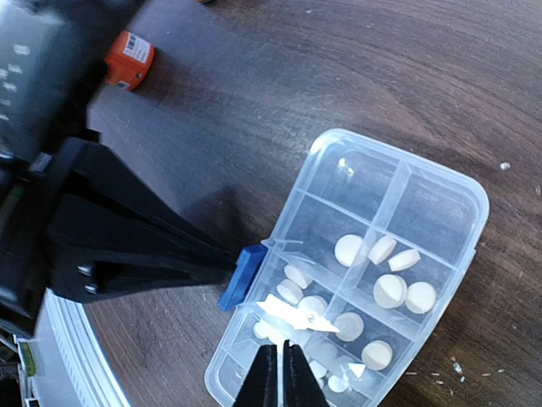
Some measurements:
**Question:** Need depth of the surface at (x=398, y=93) from the camera. Measure in centimeters. Number only.
**Answer:** 10.8

**Question:** Estimate the distance from the camera to the surface at (x=442, y=186). Measure in centimeters. Number only.
**Answer:** 9.3

**Question:** Depth of the surface at (x=433, y=274) from the viewer in centimeters? Number only.
**Answer:** 8.9

**Question:** What's the z-distance of the surface at (x=229, y=104) from the camera in centimeters? Number only.
**Answer:** 16.3

